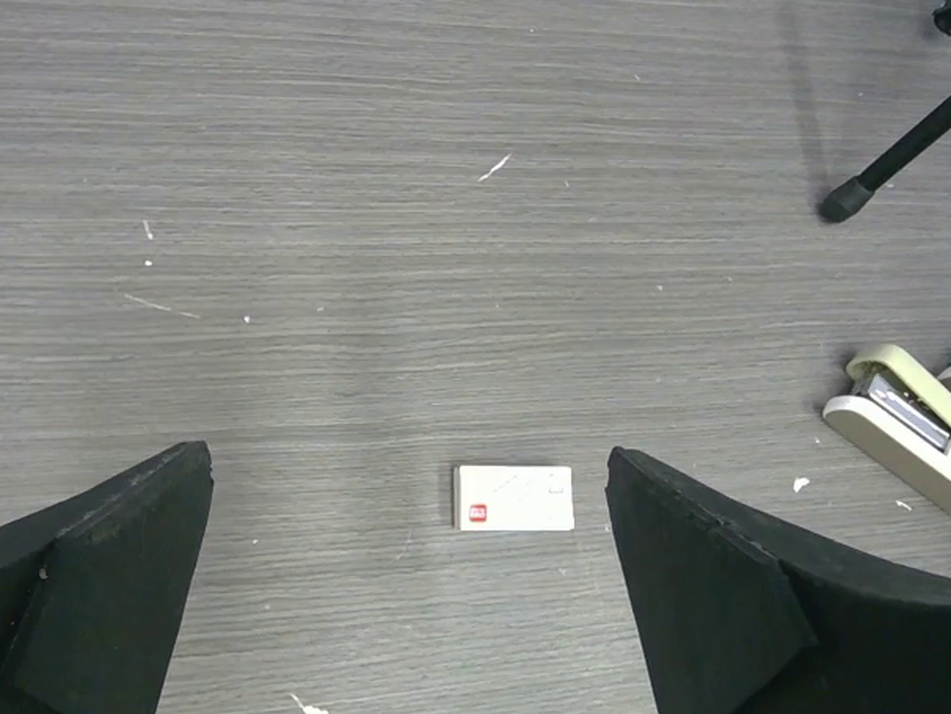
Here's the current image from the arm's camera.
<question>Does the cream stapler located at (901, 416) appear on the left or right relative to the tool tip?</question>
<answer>That's right.</answer>
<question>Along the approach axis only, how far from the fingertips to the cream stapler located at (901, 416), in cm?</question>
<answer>Estimated 13.3 centimeters.</answer>
